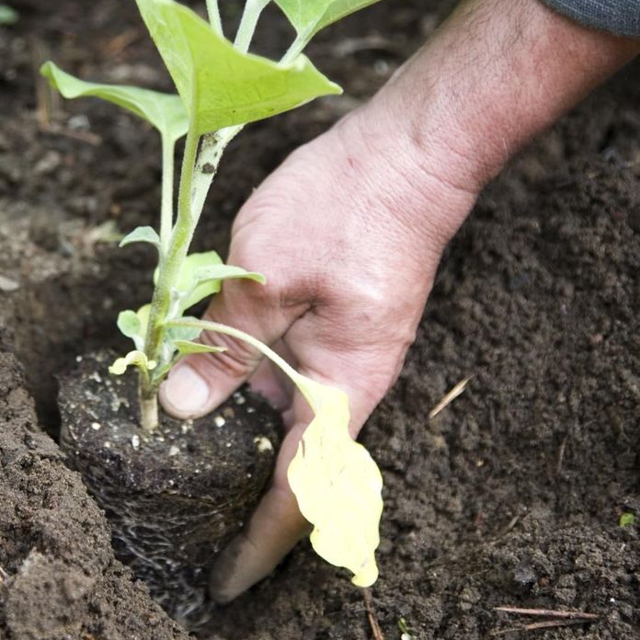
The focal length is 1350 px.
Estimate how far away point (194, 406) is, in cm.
48.1
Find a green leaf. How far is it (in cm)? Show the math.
Pixel: (128, 99)
Opposite edges: (40, 70), (188, 121)
Size in the image = √((188 - 40)² + (121 - 70)²) = 157 px
Actual size ≈ 5.6 cm
Depth = focal length · actual size / size in the image = 1350 · 5.6 / 157 = 48.2 cm
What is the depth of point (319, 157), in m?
0.492
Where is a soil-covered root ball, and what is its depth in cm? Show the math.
Pixel: (166, 478)
Opposite edges: (84, 359), (209, 603)
Size in the image = √((209 - 84)² + (603 - 359)²) = 274 px
Actual size ≈ 9.7 cm
Depth = focal length · actual size / size in the image = 1350 · 9.7 / 274 = 47.8 cm
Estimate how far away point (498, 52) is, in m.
0.471
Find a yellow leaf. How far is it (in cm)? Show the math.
Pixel: (337, 485)
Opposite edges: (310, 379), (360, 585)
Size in the image = √((360 - 310)² + (585 - 379)²) = 212 px
Actual size ≈ 6.5 cm
Depth = focal length · actual size / size in the image = 1350 · 6.5 / 212 = 41.4 cm
